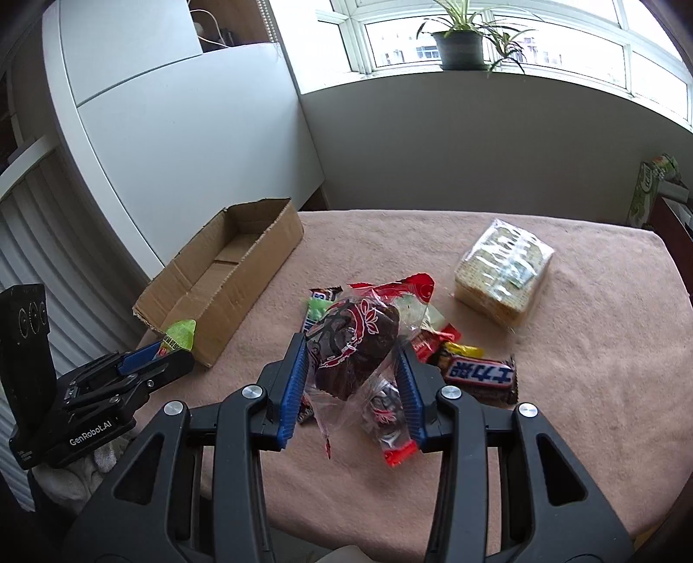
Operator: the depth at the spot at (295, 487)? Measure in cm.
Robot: Close to 15.6 cm.
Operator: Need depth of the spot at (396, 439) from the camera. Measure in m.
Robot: I'd say 0.159 m.
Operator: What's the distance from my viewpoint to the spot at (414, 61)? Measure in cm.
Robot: That's 103.4 cm.
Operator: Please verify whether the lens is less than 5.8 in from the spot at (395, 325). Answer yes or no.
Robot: yes
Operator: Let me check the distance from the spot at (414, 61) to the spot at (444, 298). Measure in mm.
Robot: Roughly 1392 mm.
